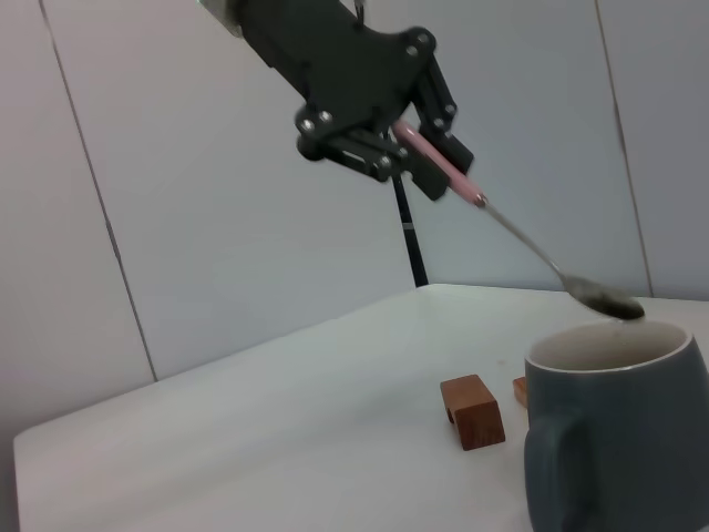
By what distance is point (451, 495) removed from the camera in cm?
39.8

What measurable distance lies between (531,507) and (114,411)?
57.6 centimetres

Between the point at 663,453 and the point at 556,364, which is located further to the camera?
the point at 556,364

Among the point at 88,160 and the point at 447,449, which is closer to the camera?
the point at 447,449

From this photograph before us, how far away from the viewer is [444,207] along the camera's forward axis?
0.943 metres

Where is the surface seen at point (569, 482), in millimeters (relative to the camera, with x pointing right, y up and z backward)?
(92, -96, -300)

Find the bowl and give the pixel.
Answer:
(606, 302)

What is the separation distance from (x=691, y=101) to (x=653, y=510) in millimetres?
424

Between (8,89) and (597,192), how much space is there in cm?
65.5

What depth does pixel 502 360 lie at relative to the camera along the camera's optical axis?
611 mm

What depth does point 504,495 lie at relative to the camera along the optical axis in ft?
1.259

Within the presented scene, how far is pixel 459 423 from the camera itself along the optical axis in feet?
1.458

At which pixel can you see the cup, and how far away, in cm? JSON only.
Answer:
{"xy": [615, 433], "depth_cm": 29.9}

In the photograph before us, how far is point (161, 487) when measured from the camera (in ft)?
1.684

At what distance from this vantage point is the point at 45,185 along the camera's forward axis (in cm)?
77.8

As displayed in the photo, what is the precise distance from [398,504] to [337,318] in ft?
1.823

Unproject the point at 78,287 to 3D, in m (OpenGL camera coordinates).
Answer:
(-0.336, -0.024, -0.801)

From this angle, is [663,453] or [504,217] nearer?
[663,453]

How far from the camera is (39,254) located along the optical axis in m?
0.781
